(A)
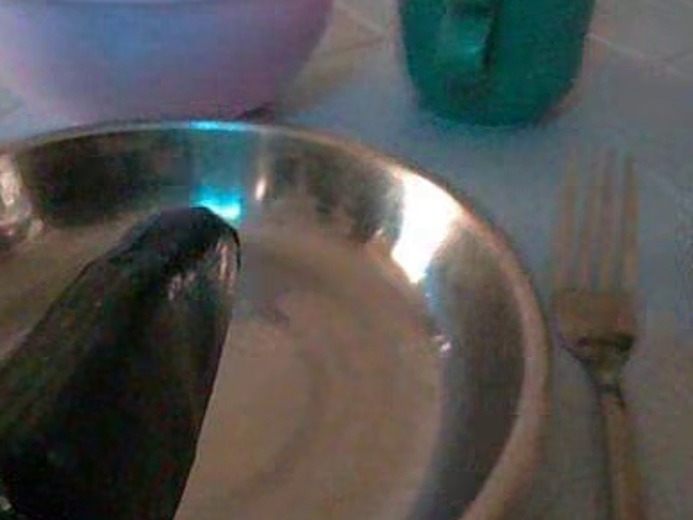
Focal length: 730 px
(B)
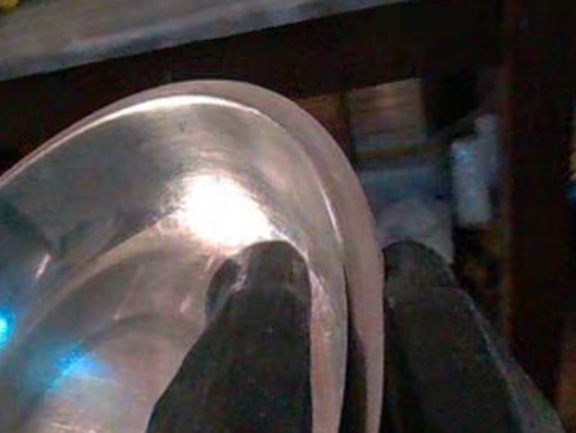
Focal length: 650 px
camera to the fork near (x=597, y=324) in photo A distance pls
approx. 18.0 cm
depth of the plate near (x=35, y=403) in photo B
approx. 16.7 cm
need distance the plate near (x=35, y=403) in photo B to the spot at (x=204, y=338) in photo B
approx. 11.7 cm
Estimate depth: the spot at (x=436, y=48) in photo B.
approx. 54.0 cm
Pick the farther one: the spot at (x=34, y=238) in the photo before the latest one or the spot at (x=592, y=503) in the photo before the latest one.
the spot at (x=34, y=238) in the photo before the latest one
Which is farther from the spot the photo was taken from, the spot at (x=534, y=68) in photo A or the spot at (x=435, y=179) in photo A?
the spot at (x=534, y=68) in photo A
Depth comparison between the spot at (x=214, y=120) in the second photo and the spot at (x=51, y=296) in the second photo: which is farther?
the spot at (x=51, y=296) in the second photo
